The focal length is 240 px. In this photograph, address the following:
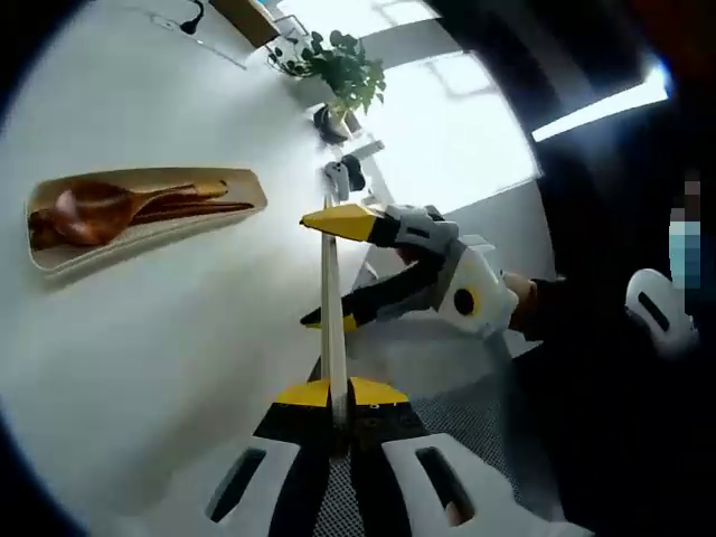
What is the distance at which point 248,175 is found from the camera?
0.23m

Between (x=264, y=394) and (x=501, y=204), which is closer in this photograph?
(x=264, y=394)

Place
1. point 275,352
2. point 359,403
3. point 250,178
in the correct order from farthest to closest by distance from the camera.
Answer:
1. point 250,178
2. point 275,352
3. point 359,403

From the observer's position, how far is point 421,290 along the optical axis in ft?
0.71

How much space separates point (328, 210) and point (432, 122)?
2.77 metres

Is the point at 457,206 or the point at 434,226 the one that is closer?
the point at 434,226

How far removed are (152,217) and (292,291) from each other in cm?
18.7

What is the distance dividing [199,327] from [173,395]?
0.06 metres

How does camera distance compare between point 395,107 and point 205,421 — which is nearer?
point 205,421

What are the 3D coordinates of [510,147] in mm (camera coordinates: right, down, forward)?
(1928, -1478, 2060)

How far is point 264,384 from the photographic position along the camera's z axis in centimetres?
18.0

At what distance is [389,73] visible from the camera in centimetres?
208.9

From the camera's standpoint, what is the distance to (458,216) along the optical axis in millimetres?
2386

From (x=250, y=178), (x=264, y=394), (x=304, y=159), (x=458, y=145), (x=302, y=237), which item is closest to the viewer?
(x=264, y=394)

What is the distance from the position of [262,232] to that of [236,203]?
52 mm

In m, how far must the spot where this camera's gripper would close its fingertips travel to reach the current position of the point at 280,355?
0.12

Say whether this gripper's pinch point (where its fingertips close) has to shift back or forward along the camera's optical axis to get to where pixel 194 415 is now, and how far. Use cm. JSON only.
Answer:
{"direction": "back", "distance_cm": 1.8}

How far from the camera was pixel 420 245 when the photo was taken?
0.632ft

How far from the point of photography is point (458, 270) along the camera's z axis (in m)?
0.18

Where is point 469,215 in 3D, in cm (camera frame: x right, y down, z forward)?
(133.3, -61.6, 235.4)

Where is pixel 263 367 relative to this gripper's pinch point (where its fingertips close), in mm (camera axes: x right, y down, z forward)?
(-74, 35, 64)

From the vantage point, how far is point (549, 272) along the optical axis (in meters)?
2.27

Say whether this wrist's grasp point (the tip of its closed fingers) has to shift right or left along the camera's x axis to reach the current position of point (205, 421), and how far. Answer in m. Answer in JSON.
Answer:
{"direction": "left", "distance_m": 0.093}

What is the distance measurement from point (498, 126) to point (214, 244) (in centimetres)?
312.8

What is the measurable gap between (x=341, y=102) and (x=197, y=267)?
3.030 ft

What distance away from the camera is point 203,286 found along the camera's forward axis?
6.26 inches

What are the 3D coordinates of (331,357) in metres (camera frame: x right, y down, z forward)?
(-0.008, 0.038, 0.099)
